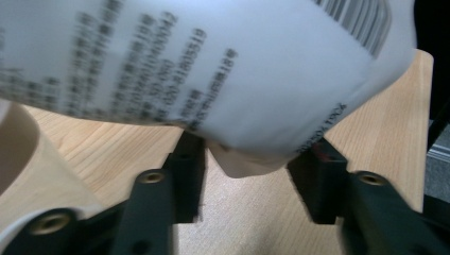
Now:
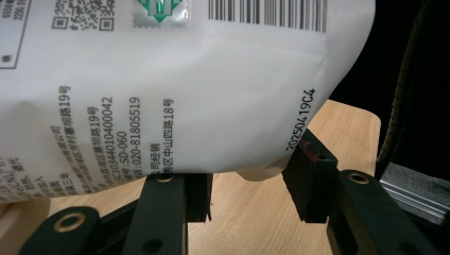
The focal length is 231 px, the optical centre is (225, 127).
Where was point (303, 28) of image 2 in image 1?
moved
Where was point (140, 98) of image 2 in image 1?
moved
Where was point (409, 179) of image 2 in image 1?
out of view
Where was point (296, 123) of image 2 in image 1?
moved
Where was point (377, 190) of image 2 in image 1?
on the gripper
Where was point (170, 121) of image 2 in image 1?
moved
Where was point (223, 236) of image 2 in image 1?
[248, 187]
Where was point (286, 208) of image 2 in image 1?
hidden
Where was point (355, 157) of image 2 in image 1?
[402, 98]
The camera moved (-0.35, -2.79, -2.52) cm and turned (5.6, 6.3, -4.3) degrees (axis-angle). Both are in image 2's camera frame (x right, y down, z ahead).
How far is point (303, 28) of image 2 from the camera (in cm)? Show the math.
Same point in image 1: it moved, so can't triangulate
Depth ≈ 6.1 cm
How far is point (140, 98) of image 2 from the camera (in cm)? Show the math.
Same point in image 1: it moved, so can't triangulate
Depth ≈ 5.9 cm
